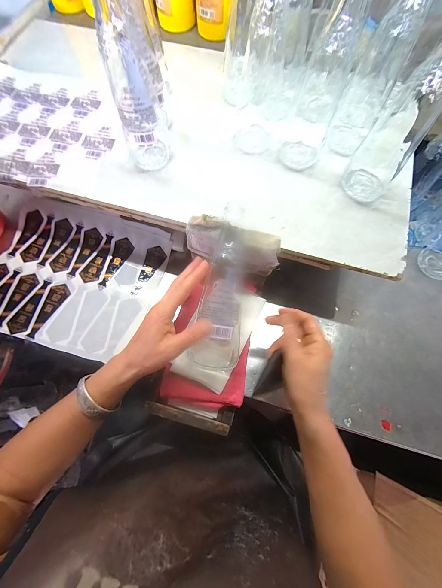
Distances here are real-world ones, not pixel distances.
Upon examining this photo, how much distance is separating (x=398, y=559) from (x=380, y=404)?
0.342m

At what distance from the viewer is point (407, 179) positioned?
1.251 ft

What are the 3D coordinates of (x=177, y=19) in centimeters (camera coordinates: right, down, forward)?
(-9.1, -58.2, 52.1)

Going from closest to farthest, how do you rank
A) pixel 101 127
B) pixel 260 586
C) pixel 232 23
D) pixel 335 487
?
pixel 260 586, pixel 335 487, pixel 232 23, pixel 101 127

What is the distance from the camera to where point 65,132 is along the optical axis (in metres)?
0.423

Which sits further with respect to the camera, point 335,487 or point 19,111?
point 19,111

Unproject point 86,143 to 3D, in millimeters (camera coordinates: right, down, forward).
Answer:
(-226, -253, 413)

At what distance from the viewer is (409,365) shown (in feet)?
1.326

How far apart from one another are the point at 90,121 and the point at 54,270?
27.1cm

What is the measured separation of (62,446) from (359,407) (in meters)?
0.403

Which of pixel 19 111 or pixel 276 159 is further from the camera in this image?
pixel 19 111

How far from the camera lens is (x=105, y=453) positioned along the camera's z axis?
16.34 inches

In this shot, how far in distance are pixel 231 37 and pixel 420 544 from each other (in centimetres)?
89.5

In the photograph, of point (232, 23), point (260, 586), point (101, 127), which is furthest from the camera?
point (101, 127)

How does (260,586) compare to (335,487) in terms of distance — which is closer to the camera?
(260,586)

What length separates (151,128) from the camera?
336 millimetres

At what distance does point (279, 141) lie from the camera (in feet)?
1.317

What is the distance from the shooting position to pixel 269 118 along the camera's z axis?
0.406m

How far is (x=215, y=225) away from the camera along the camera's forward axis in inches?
12.56

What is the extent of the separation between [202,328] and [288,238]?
183mm

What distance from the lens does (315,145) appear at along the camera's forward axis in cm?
39.1

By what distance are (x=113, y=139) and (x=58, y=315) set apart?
1.030 ft

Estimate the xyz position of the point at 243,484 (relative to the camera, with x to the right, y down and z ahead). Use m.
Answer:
(0.027, 0.237, 0.306)
